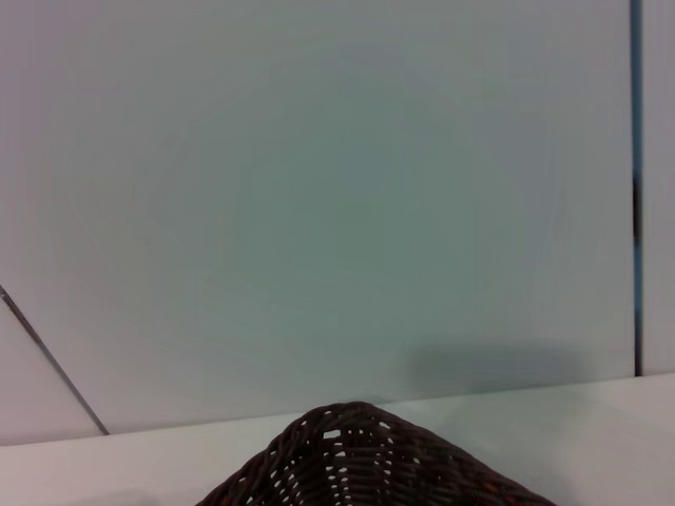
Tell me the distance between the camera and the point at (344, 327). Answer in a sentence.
That's 53.0 cm.
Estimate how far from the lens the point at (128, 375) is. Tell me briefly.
Maybe 59.0 cm.
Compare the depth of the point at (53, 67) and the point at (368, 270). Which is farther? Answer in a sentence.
I think the point at (368, 270).
